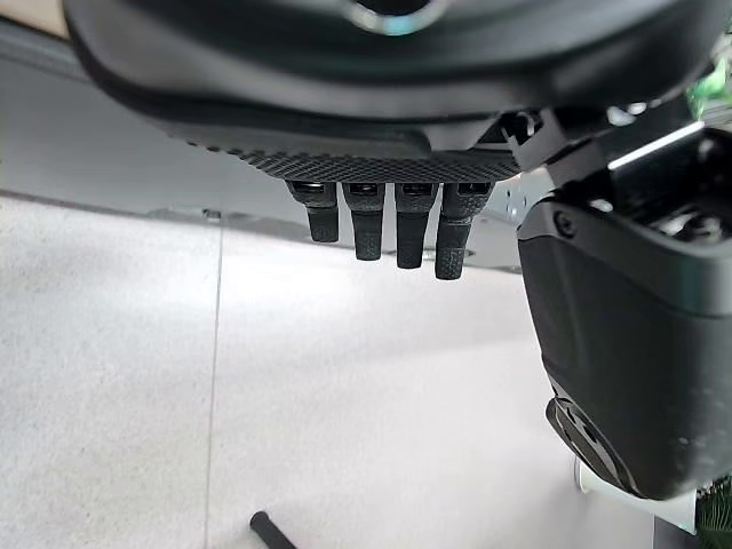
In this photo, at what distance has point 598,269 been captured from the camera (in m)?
0.062

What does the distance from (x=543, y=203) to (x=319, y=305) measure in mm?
621

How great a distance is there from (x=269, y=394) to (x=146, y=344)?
206 mm

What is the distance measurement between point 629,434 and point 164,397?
1.880 feet

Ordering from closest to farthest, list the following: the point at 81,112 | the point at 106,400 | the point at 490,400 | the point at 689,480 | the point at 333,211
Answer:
the point at 689,480 < the point at 333,211 < the point at 81,112 < the point at 106,400 < the point at 490,400

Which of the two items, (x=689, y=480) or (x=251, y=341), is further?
(x=251, y=341)

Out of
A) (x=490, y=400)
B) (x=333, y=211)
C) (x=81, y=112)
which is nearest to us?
(x=333, y=211)

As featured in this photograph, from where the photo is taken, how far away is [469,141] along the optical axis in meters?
0.060

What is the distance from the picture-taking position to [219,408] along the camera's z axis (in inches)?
21.43

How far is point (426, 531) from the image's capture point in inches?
34.89

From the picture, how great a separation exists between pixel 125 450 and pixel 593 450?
1.897ft

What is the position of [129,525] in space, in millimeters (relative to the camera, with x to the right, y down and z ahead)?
(-347, 321, 465)

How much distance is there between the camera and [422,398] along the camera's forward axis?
0.877 meters

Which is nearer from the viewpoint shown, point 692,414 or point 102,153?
point 692,414

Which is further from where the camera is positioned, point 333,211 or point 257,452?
point 257,452

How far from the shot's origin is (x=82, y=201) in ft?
1.276

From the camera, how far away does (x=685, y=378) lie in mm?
58

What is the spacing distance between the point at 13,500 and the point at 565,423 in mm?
603

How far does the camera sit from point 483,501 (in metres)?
1.068

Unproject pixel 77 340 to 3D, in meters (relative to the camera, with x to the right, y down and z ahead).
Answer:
(-0.386, 0.065, 0.431)

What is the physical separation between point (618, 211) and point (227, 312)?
1.884ft

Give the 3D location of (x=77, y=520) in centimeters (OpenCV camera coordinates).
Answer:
(-38.9, 29.3, 42.8)

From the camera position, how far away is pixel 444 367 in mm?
938
